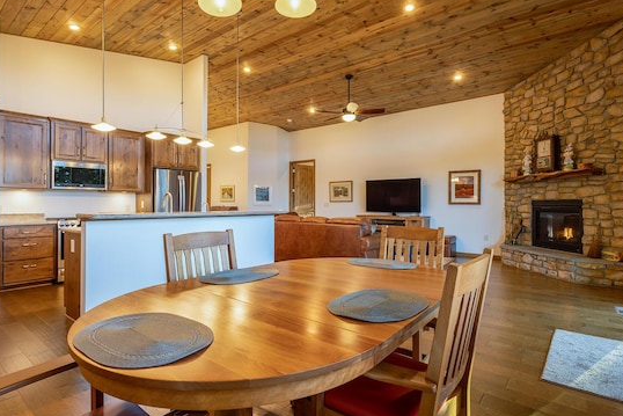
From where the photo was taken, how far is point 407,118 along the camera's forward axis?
822 cm

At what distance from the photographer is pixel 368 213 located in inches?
345

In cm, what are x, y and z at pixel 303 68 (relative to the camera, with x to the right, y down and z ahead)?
(-14, -247, 611)

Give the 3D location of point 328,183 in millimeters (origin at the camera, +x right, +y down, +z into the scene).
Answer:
(454, -684, 9630)

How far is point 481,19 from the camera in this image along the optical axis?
4354 mm

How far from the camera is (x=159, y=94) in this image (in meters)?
5.79

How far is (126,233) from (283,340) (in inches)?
97.9

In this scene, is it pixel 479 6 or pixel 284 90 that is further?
pixel 284 90

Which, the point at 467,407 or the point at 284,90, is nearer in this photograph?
the point at 467,407

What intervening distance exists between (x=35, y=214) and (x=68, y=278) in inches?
86.1

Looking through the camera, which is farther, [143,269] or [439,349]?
[143,269]

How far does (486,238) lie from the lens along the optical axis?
7202mm

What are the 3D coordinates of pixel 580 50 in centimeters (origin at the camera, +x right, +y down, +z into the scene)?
(383, -225, 496)

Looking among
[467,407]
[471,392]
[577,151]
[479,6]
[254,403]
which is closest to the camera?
[254,403]

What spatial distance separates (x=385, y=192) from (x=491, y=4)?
4809 mm

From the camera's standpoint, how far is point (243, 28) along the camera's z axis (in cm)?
472

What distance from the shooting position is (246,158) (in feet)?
31.0

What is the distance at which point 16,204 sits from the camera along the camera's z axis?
4695 millimetres

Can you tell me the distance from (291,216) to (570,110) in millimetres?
4678

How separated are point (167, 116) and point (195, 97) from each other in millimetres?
635

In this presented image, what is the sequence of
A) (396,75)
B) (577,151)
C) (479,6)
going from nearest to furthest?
1. (479,6)
2. (577,151)
3. (396,75)

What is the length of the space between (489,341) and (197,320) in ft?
8.56

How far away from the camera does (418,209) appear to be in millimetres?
7901
